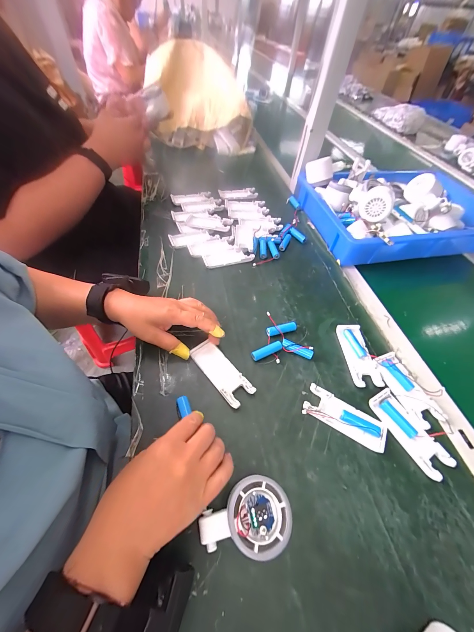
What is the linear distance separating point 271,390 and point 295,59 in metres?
2.580

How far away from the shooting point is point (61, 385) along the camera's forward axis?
0.250 m

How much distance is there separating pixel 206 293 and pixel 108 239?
11.95 inches

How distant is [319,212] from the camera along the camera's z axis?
1.691 feet

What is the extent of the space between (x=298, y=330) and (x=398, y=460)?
21.2 centimetres

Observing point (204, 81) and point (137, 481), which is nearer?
point (137, 481)

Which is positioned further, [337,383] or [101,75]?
[101,75]

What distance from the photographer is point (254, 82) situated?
62.75 inches

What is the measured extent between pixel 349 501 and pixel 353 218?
1.619ft

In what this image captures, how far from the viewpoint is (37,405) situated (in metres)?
0.220

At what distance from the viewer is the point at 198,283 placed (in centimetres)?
43.8

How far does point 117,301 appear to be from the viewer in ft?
1.053

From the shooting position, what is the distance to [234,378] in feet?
1.083

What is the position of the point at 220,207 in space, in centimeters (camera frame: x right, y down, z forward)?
(-4.2, -27.4, 58.6)

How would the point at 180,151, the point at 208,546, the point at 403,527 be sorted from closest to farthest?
the point at 208,546 → the point at 403,527 → the point at 180,151

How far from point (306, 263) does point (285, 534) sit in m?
0.434

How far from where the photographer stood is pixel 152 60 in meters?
0.931

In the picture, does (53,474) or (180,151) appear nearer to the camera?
(53,474)

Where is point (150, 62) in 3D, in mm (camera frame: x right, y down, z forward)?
(-352, -1031, 944)

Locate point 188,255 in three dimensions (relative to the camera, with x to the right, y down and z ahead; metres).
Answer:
(-0.101, -0.126, 0.480)

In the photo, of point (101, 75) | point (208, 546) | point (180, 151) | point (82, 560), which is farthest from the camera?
point (101, 75)

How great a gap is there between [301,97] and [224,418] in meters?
2.108

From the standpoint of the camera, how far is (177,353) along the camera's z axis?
0.338 metres
